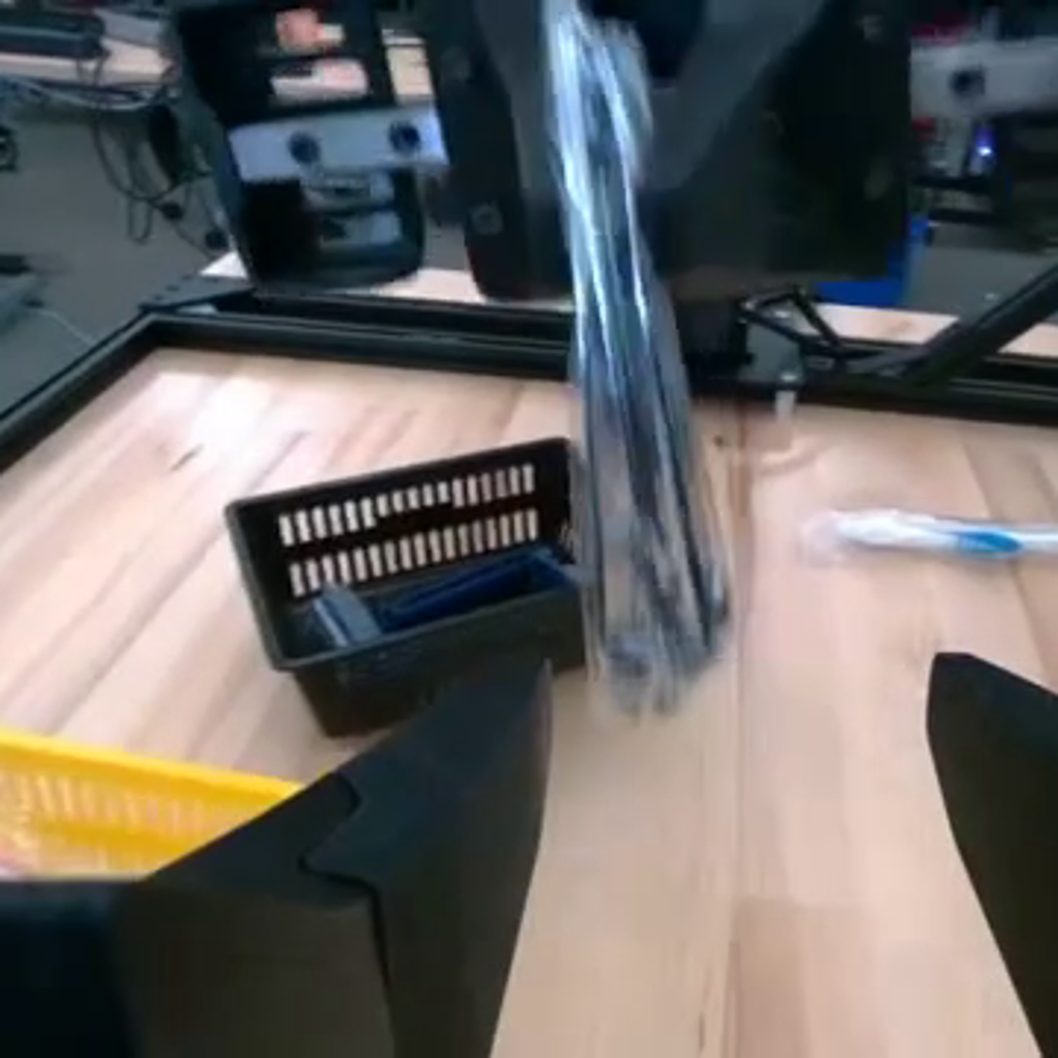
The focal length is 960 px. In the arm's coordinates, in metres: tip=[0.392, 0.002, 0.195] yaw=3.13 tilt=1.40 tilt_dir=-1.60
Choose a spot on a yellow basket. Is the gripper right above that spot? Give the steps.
Yellow basket: pixel (95, 809)
Spot straight below the gripper: below the image
Gap right in the image ≈ -0.167 m
Gap up in the image ≈ 0.117 m
Image right, in the arm's axes = (cos(yaw), sin(yaw)) = (cos(3.13), sin(3.13)) = (-1.000, 0.012)
Image up, in the arm's axes = (-sin(yaw), cos(yaw)) = (-0.012, -1.000)
Move = gap right × image right + gap up × image up = -0.167 × (-1.000, 0.012) + 0.117 × (-0.012, -1.000) = (0.166, -0.119) m
Goal = tip + move = (0.392, 0.002) + (0.166, -0.119) = (0.558, -0.117) m
Distance to move = √(0.166² + (-0.119)²) = 0.204 m
Lined up (within 0.02 m)? 0.204 ≥ 0.02, so no
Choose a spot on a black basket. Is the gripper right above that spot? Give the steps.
Black basket: pixel (368, 533)
Spot straight below the gripper: below the image
Gap right in the image ≈ -0.129 m
Gap up in the image ≈ 0.280 m
Image right, in the arm's axes = (cos(yaw), sin(yaw)) = (cos(3.13), sin(3.13)) = (-1.000, 0.012)
Image up, in the arm's axes = (-sin(yaw), cos(yaw)) = (-0.012, -1.000)
Move = gap right × image right + gap up × image up = -0.129 × (-1.000, 0.012) + 0.280 × (-0.012, -1.000) = (0.126, -0.282) m
Goal = tip + move = (0.392, 0.002) + (0.126, -0.282) = (0.518, -0.280) m
Distance to move = √(0.126² + (-0.282)²) = 0.309 m
Lined up (within 0.02 m)? 0.309 ≥ 0.02, so no
